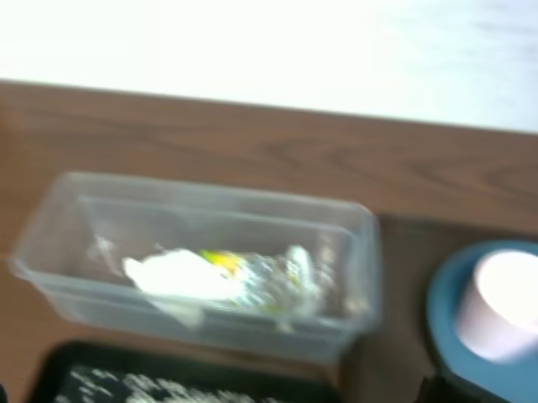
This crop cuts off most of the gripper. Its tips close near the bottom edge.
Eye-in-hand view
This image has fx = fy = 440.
[request] Is the pink cup at (523, 302) located at the right of the gripper, in this picture?
[A] Yes
[B] No
[reply] A
[request] In the direction the gripper is pointing, how far off is the pink cup at (523, 302)?
[A] 147.5 centimeters
[B] 24.2 centimeters
[C] 44.2 centimeters
[D] 80.7 centimeters
[reply] B
